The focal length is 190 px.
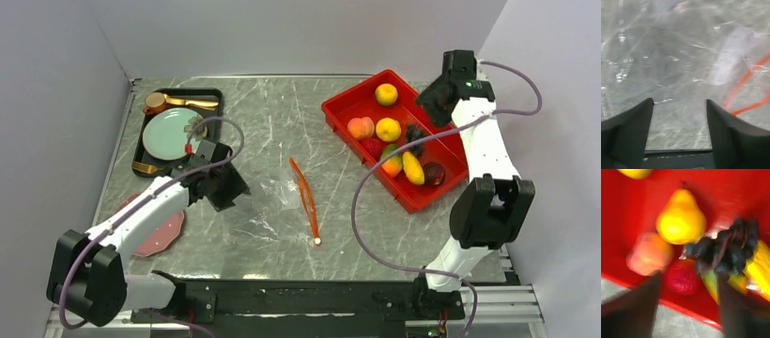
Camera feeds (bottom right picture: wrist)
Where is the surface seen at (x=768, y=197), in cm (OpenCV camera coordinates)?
(13.2, -8.9, 28.9)

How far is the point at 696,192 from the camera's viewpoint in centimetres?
33.5

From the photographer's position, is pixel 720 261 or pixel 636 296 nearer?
pixel 636 296

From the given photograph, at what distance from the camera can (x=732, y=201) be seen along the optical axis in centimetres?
31.3

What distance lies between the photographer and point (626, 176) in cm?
37.4

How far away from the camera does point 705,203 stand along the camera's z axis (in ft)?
1.09

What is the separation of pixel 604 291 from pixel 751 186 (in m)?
0.45

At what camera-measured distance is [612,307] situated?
0.08 meters

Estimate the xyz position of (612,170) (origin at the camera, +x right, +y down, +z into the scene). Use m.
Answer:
(-0.133, -0.153, 0.346)

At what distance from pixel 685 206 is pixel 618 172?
0.520 ft

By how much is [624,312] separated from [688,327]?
38.4 cm

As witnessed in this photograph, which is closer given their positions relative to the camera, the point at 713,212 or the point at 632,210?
the point at 713,212

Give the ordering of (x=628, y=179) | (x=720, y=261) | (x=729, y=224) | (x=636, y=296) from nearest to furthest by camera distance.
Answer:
(x=636, y=296) < (x=720, y=261) < (x=729, y=224) < (x=628, y=179)

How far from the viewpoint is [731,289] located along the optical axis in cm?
10.1

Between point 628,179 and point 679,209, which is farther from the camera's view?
point 628,179

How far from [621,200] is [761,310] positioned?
1.242 feet

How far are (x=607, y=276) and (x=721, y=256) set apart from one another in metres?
0.29

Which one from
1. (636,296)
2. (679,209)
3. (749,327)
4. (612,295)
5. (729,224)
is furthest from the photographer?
(612,295)

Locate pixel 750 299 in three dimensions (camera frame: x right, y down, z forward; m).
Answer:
(0.031, 0.022, 0.087)

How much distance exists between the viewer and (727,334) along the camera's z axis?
93mm

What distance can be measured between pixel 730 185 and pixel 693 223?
0.301ft

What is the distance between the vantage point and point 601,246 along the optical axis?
0.39 meters

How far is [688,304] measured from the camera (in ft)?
1.08
